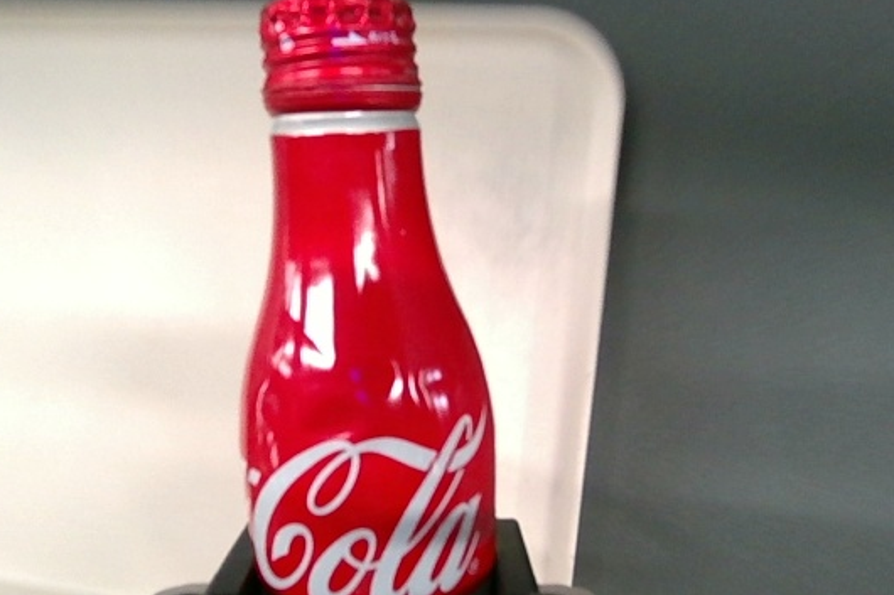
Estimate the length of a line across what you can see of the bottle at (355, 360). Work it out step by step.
True size ~ 4.1 cm
Endpoints: (250, 360), (479, 360)
Size in pixels = 479 - 250 = 229 px
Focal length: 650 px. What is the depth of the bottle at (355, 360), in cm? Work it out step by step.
Distance from the camera = focal length * true size / size in pixels = 650 * 4.1 / 229 = 11.6 cm
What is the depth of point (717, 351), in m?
0.254
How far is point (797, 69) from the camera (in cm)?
24.3
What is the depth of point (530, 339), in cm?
26.4
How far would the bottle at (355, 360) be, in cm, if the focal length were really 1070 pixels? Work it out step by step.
Distance from the camera = focal length * true size / size in pixels = 1070 * 4.1 / 229 = 19.2 cm
